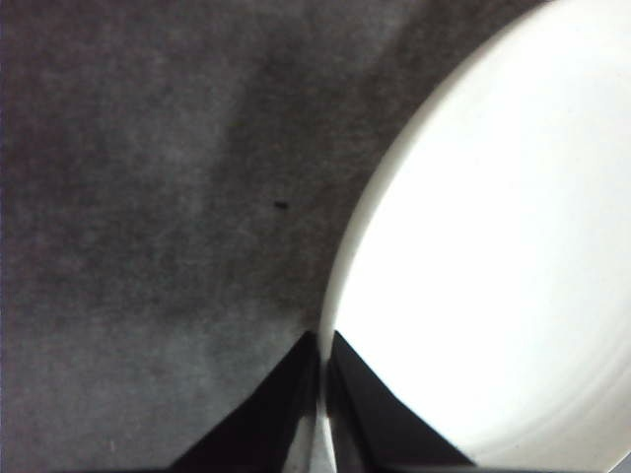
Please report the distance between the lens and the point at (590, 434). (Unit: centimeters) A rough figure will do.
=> 21
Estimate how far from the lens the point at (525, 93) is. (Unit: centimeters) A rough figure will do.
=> 13
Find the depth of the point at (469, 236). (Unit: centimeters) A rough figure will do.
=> 15
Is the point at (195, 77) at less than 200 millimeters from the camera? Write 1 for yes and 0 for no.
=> 1
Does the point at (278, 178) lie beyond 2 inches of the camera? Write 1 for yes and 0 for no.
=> 1
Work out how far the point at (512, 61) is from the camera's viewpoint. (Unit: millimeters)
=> 123
